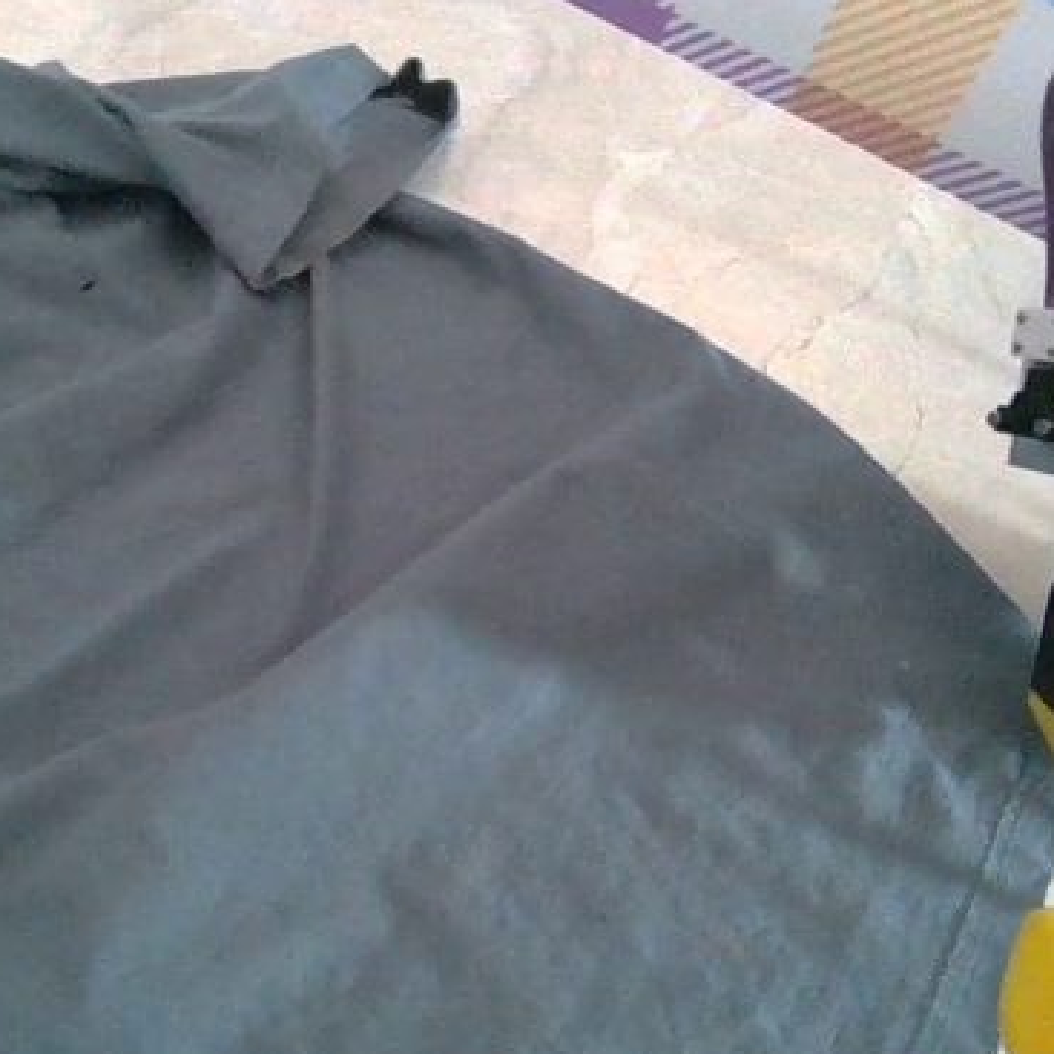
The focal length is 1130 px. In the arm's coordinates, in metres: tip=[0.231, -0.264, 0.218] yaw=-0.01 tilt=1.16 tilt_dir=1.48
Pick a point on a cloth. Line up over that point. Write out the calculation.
Cloth: pixel (302, 690)
Going straight down, the gripper lands: below the image
Error right in the image ≈ -0.001 m
Error up in the image ≈ 0.150 m
Image right, in the arm's axes = (cos(yaw), sin(yaw)) = (cos(-0.01), sin(-0.01)) = (1.000, -0.010)
Image up, in the arm's axes = (-sin(yaw), cos(yaw)) = (0.010, 1.000)
Move = error right · image right + error up · image up = -0.001 · (1.000, -0.010) + 0.150 · (0.010, 1.000) = (0.001, 0.150) m
Goal = tip + move = (0.231, -0.264) + (0.001, 0.150) = (0.232, -0.114) m
Distance to move = √(0.001² + 0.150²) = 0.150 m
Lined up already (within 0.02 m)? 0.150 ≥ 0.02, so no
